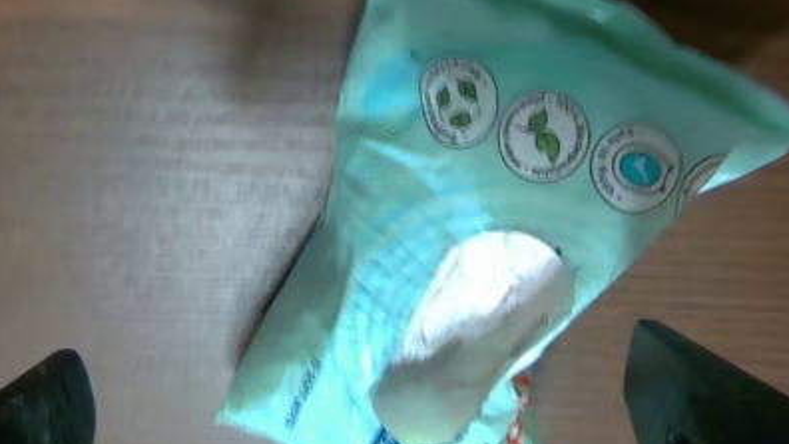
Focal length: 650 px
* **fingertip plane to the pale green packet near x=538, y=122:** 2.3 cm
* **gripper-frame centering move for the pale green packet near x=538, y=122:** 3.1 cm right, 3.4 cm up
